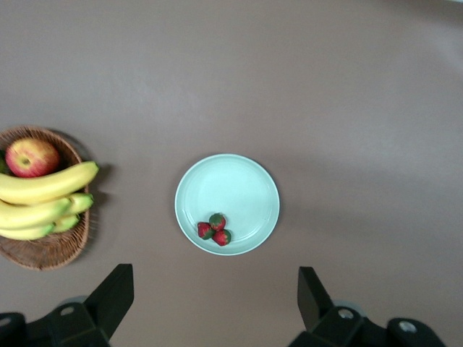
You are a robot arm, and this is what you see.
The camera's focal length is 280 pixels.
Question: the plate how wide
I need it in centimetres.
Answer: Roughly 19.9 cm.

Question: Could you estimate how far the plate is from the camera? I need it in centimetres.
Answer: Roughly 54.7 cm.

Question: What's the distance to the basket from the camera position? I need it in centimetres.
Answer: Roughly 55.9 cm.

